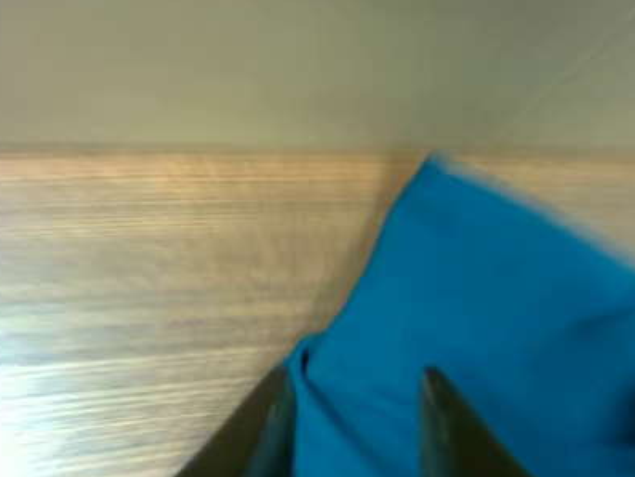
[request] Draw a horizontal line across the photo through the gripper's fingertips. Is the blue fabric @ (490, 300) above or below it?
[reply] above
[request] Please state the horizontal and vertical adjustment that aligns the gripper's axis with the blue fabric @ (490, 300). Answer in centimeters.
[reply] 6.5 cm right, 8.4 cm down
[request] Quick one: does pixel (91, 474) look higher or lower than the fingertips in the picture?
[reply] lower
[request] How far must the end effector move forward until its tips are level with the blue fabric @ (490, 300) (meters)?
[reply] 0.142 m
